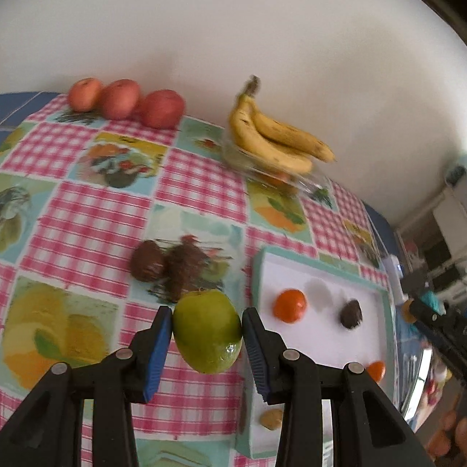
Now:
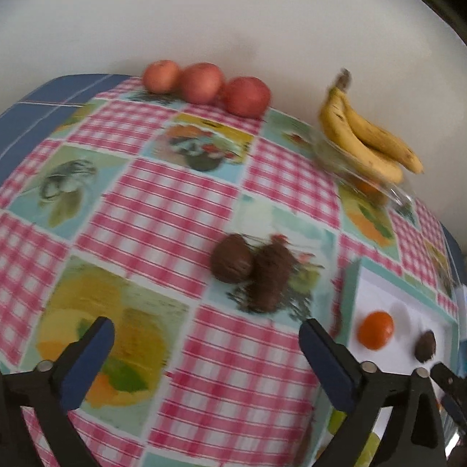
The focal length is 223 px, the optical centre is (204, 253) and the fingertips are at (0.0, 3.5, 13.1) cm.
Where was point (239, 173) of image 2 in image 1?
[152, 185]
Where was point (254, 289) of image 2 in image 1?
[170, 284]
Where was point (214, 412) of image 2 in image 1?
[156, 391]
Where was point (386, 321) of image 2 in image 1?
[297, 297]
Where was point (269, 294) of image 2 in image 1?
[181, 287]
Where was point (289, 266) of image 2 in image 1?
[196, 262]
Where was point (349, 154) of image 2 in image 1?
[253, 155]
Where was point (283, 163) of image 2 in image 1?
[193, 170]
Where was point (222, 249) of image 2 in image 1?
[138, 255]
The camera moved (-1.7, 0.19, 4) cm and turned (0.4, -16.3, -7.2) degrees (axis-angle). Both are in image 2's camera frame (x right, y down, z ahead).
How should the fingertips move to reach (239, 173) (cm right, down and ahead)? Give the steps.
Same point in image 1: (152, 185)
Lens distortion: too large to triangulate
Depth by eye ≈ 23.8 cm
Right of the camera ≈ 4.0 cm
Down from the camera ≈ -9.0 cm
Offset = (right, down, depth) - fingertips = (4.0, -9.0, 23.8) - (0.0, 3.5, 13.1) = (4.0, -12.5, 10.7) cm
Between the fingers? no
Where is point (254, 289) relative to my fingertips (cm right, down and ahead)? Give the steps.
Same point in image 1: (170, 284)
Lens distortion: too large to triangulate
Depth by eye ≈ 16.9 cm
Right of the camera = (x - centre x) × depth / focal length = (254 - 204) × 16.9 / 223 = 3.8 cm
Down from the camera = (y - centre y) × depth / focal length = (289 - 253) × 16.9 / 223 = 2.7 cm
Offset = (right, down, depth) - fingertips = (3.8, 2.7, 16.9) - (0.0, 3.5, 13.1) = (3.8, -0.8, 3.8) cm
Between the fingers? no
